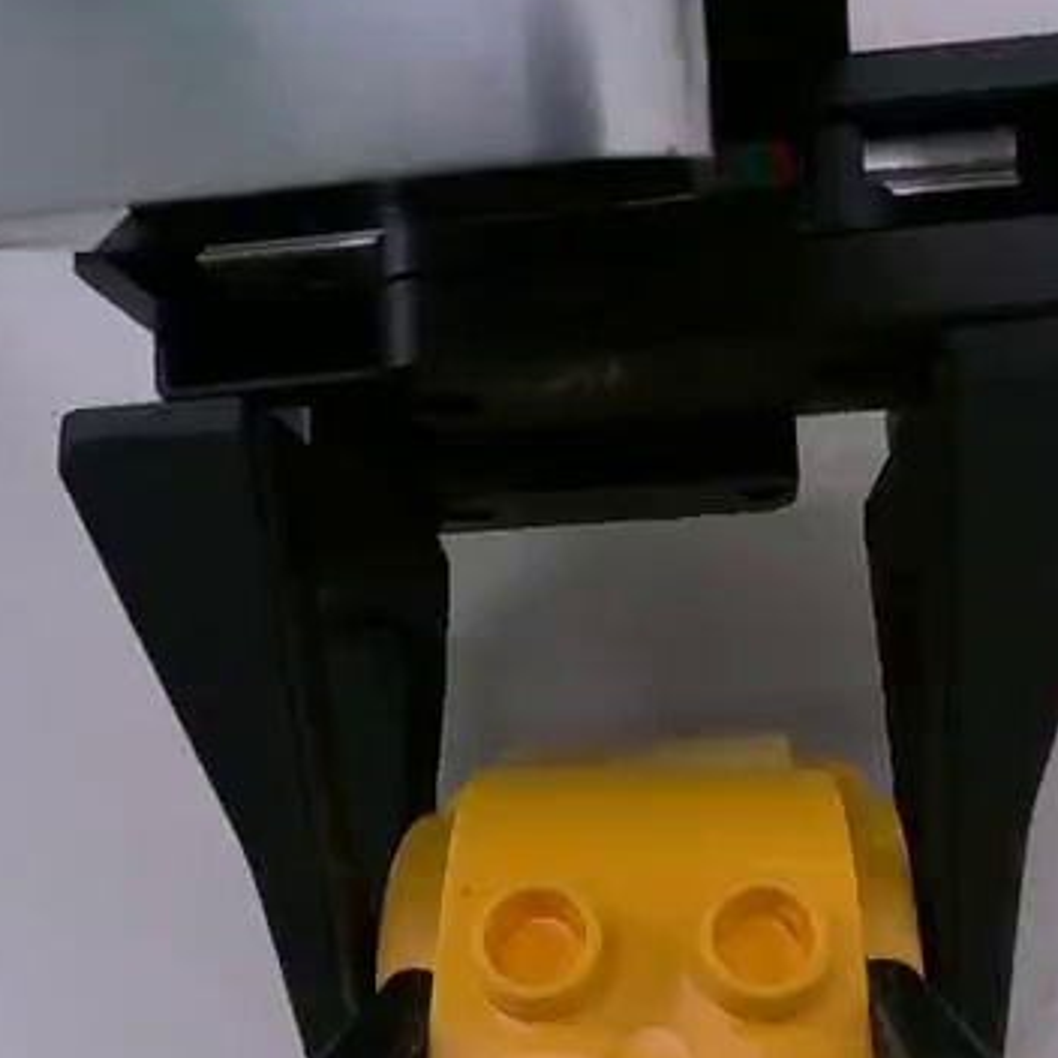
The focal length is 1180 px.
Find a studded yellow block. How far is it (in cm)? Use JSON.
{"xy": [641, 933], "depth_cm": 8.8}
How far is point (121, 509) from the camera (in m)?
0.10
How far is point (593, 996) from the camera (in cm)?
8.5
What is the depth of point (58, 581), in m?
0.19
